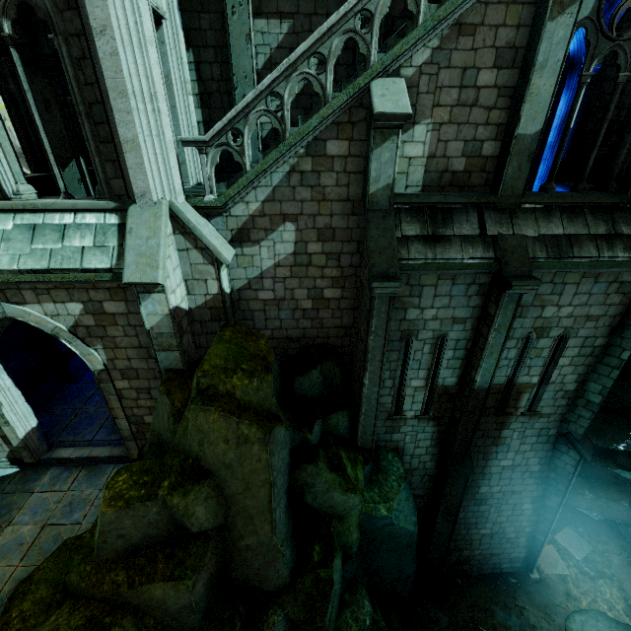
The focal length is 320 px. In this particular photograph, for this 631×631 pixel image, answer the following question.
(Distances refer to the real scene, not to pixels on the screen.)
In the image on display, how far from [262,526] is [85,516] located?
5.67 metres

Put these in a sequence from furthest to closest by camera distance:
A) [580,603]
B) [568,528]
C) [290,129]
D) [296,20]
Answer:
[568,528] → [580,603] → [296,20] → [290,129]

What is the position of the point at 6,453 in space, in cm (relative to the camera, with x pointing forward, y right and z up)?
(953, -934, -416)

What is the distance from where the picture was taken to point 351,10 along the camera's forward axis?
5.98 m

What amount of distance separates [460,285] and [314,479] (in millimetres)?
5881

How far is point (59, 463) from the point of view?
31.7 ft

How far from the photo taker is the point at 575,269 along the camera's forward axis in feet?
25.2

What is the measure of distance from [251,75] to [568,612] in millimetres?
21926

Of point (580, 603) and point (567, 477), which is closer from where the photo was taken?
point (567, 477)

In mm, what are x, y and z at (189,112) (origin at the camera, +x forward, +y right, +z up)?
(8258, -3290, 5303)

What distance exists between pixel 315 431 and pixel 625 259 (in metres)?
8.54

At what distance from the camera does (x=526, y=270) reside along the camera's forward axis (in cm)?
730

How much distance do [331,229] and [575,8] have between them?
239 inches

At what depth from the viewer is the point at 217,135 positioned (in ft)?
22.6

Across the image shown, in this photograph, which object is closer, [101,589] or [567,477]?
[101,589]

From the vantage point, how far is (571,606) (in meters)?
12.6

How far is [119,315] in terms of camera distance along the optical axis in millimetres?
7484

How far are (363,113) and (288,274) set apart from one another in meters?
4.13

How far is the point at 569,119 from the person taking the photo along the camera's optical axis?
7.16 metres

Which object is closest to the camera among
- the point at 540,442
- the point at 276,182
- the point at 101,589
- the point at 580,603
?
the point at 101,589

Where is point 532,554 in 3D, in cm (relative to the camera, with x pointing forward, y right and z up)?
(1311, 903, -993)

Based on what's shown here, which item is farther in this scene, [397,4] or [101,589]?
[397,4]

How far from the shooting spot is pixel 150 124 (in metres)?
6.15
